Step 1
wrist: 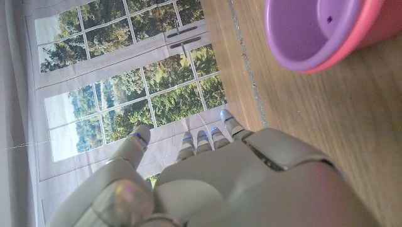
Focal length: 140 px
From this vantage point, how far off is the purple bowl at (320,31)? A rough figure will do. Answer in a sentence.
The purple bowl at (320,31) has a depth from the camera of 4 inches.
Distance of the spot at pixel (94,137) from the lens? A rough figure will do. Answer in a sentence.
In this image, the depth of the spot at pixel (94,137) is roughly 21 inches.
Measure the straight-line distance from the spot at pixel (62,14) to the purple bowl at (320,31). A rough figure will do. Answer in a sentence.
Taking depth into account, the spot at pixel (62,14) and the purple bowl at (320,31) are 35 inches apart.
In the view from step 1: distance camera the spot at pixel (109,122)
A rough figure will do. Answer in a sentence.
The depth of the spot at pixel (109,122) is 21 inches.
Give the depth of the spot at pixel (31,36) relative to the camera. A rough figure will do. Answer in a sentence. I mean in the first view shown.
The range from the camera to the spot at pixel (31,36) is 23 inches.
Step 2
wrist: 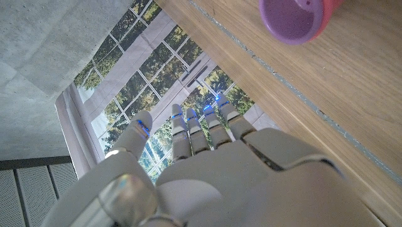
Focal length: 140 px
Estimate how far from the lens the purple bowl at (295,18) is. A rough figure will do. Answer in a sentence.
The range from the camera to the purple bowl at (295,18) is 6 inches.
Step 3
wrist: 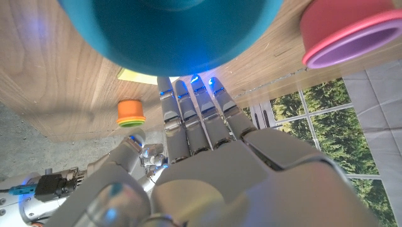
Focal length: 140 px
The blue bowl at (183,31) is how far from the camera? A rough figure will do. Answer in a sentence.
The blue bowl at (183,31) has a depth from the camera of 3 inches.
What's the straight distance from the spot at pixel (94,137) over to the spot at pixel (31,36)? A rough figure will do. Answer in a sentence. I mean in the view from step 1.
The 3D distance between the spot at pixel (94,137) and the spot at pixel (31,36) comes to 19 inches.
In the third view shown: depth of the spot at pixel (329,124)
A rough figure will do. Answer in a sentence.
The spot at pixel (329,124) sits 19 inches from the camera.
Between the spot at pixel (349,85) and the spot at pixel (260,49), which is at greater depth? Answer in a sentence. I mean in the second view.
From the camera's viewpoint, the farther of the spot at pixel (349,85) and the spot at pixel (260,49) is the spot at pixel (260,49).
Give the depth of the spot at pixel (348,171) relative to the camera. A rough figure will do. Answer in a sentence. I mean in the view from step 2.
Measured from the camera, the spot at pixel (348,171) is 13 inches away.
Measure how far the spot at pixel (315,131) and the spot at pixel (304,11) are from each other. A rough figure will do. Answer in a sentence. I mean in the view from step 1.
The spot at pixel (304,11) lies at a distance from the spot at pixel (315,131) of about 4 inches.
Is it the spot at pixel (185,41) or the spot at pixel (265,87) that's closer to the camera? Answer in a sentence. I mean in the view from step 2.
Of the spot at pixel (185,41) and the spot at pixel (265,87), the one in front from the camera's view is the spot at pixel (265,87).
